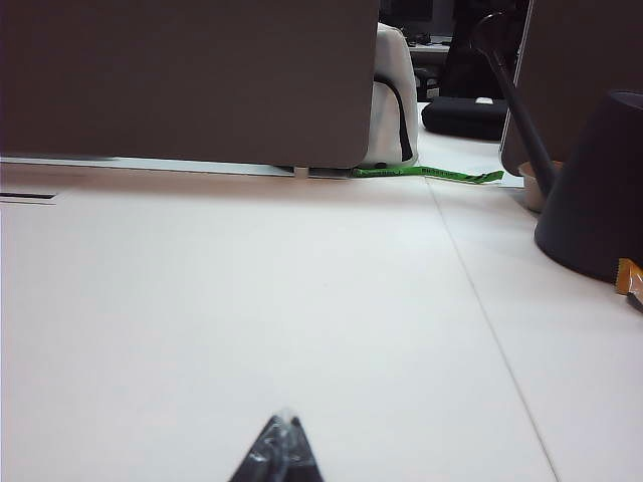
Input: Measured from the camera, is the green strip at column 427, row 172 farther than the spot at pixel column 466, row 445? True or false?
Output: True.
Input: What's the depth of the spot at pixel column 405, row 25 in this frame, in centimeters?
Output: 418.2 cm.
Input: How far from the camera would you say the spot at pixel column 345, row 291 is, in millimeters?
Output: 436 mm.
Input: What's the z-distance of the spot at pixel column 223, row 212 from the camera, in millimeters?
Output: 594 mm.
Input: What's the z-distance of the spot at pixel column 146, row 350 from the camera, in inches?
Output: 13.8 in.
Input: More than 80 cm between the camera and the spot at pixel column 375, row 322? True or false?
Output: False.
